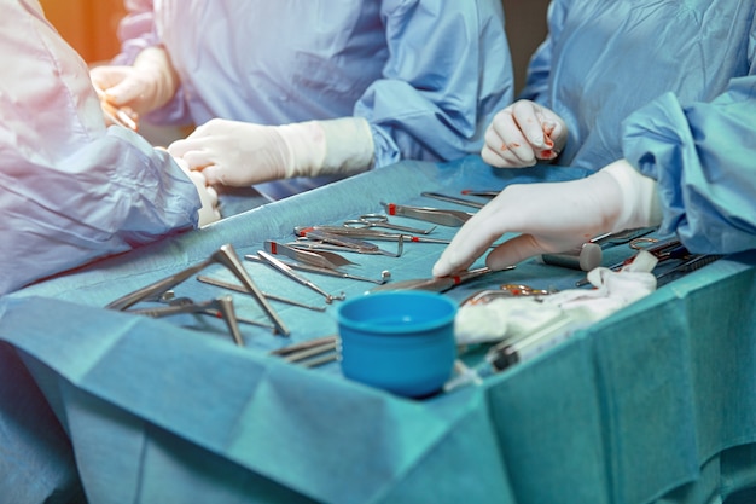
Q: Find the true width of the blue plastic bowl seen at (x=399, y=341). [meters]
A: 0.10 m
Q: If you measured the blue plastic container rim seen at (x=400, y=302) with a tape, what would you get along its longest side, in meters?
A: 0.10 m
